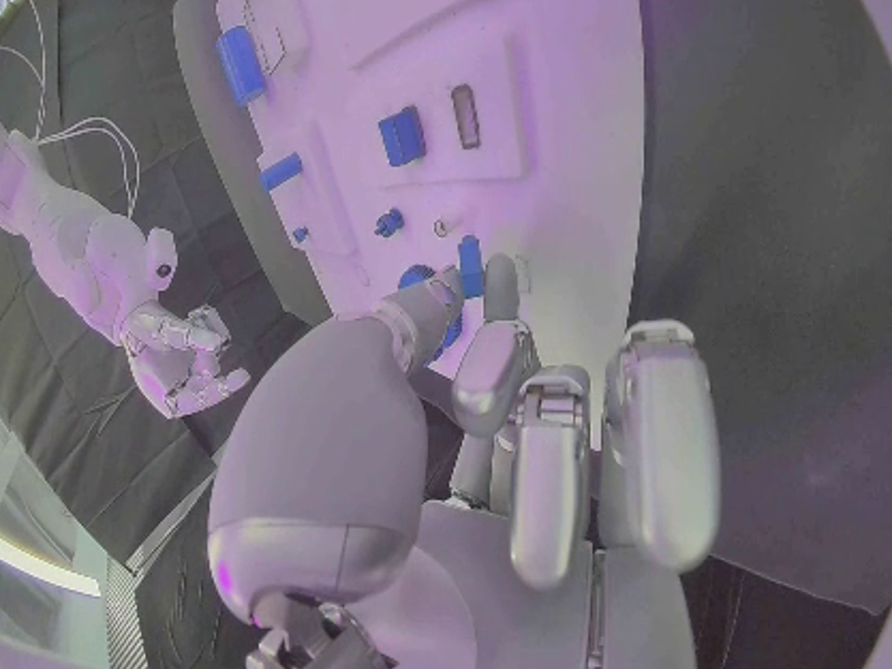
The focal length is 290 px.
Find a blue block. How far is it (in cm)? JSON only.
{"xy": [403, 135], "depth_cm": 13.3}
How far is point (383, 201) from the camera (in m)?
0.200
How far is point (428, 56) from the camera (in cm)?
11.6
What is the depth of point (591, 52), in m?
0.079
